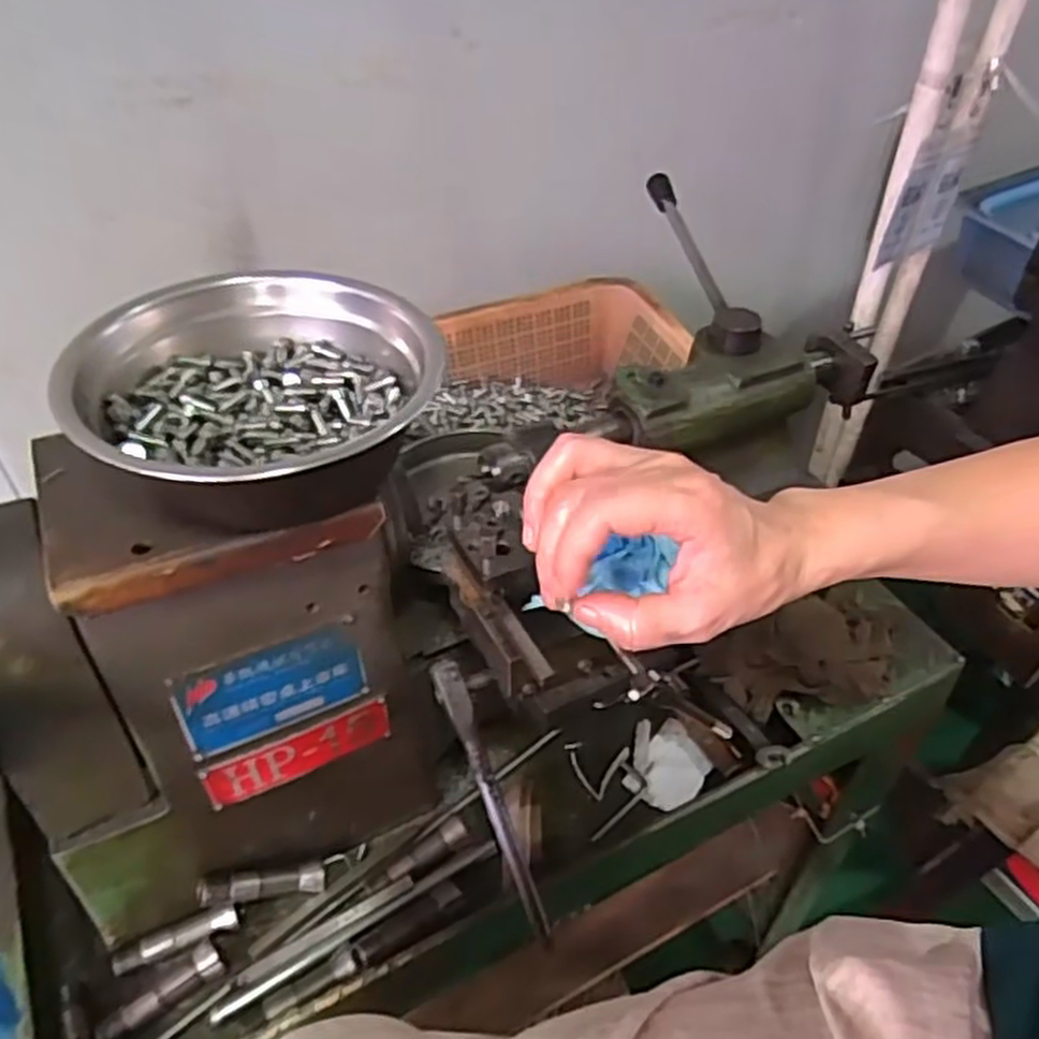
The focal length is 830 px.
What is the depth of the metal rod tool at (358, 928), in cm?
53.4
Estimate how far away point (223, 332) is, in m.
0.37
